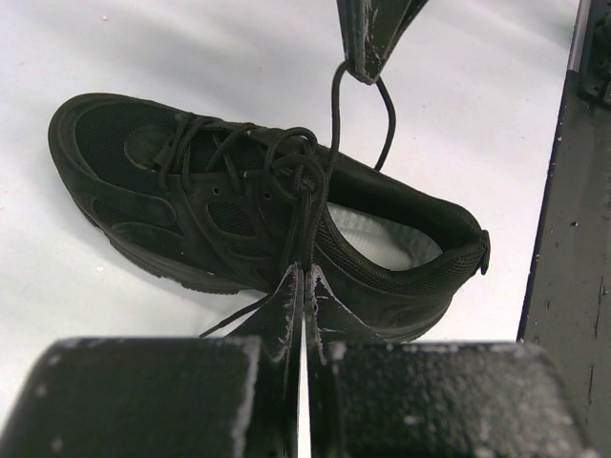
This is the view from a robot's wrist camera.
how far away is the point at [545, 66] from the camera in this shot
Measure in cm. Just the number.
40.0
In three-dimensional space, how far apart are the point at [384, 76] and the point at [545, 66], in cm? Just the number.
19.3
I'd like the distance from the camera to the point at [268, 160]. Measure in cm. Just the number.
17.8
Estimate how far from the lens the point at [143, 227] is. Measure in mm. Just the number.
219
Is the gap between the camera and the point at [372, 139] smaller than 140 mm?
no
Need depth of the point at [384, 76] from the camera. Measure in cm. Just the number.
35.5
